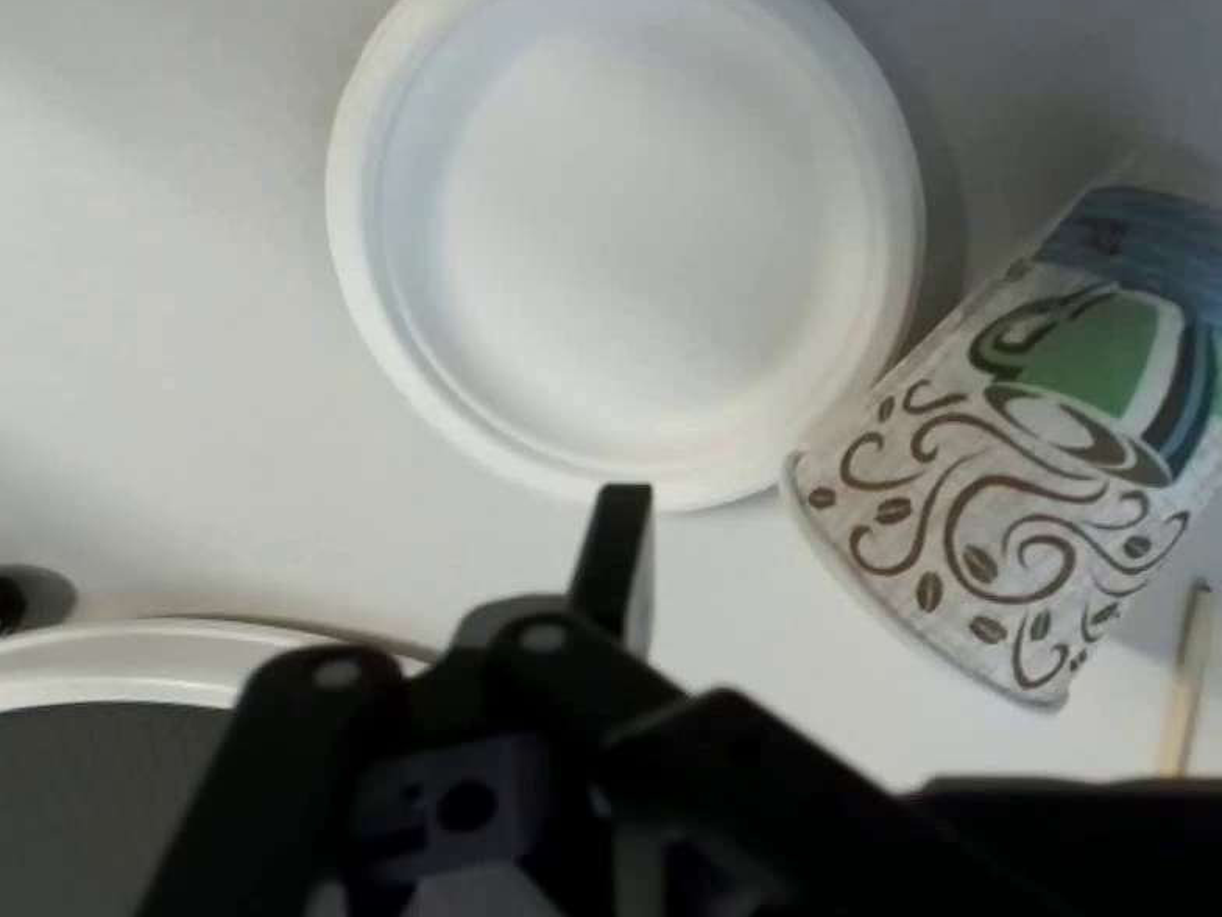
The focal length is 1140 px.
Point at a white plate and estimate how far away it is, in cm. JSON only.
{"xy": [628, 192], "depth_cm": 29.7}
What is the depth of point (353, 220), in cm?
29.6
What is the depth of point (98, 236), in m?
0.321
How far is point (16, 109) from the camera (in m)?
0.309
